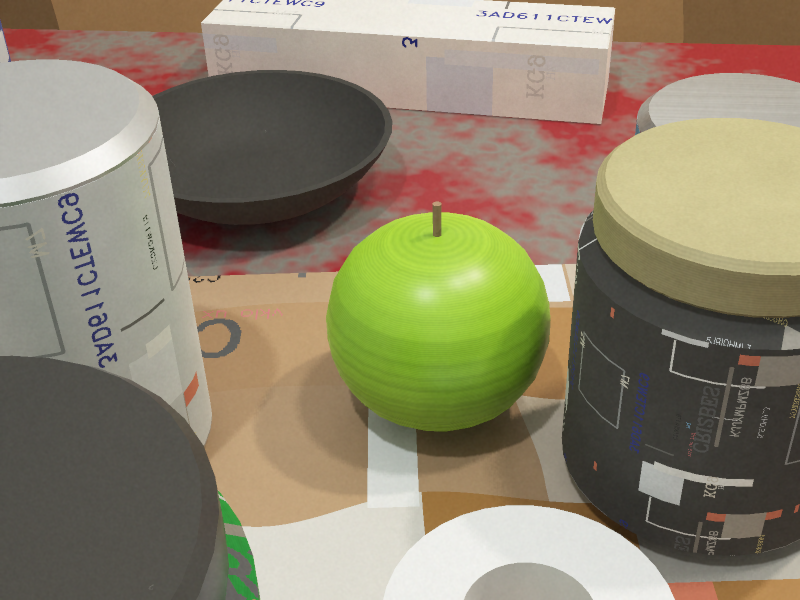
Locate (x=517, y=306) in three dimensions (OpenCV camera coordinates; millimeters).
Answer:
(32, 2, 295)

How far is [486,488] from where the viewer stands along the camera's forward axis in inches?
12.09

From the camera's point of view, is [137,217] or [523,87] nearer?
[137,217]

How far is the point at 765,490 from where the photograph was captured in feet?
0.865

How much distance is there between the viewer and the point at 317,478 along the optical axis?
31.2cm

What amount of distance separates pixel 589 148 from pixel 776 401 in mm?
240

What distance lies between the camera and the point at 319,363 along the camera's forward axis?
1.163 ft

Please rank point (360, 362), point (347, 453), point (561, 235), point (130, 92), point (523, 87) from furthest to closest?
point (523, 87)
point (561, 235)
point (347, 453)
point (360, 362)
point (130, 92)

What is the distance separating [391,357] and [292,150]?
0.648 feet

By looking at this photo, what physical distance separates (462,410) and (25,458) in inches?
6.46

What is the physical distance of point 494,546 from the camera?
0.265m

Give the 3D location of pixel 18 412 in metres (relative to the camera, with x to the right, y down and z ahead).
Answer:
(-0.057, 0.017, 0.159)

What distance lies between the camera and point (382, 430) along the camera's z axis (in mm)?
328

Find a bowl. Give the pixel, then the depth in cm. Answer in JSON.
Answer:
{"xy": [268, 143], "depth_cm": 47.1}

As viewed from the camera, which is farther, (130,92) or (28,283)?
(130,92)

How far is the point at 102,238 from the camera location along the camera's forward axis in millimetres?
253

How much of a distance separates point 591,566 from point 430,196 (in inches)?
8.35

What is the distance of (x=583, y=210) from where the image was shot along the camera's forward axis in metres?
0.427
